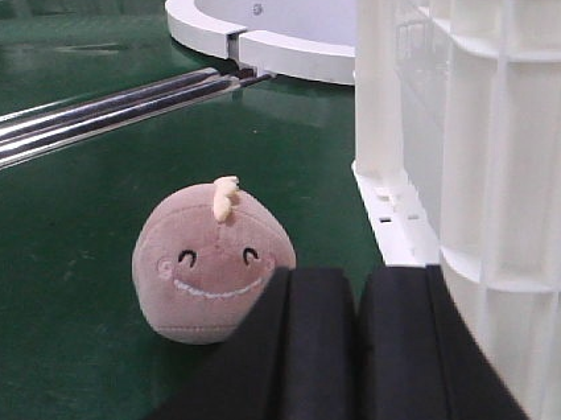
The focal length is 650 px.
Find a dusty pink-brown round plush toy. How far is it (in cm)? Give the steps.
Location: (211, 267)
Edges: (146, 318), (260, 203)
Size in the image = sqrt((260 - 146)^2 + (318 - 203)^2) = 162 px
Physical size: about 7.8 cm
Depth = focal length * physical size / size in the image = 650 * 7.8 / 162 = 31.3 cm
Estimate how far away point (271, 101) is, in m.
0.669
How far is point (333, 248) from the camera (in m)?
0.422
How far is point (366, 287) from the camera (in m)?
0.101
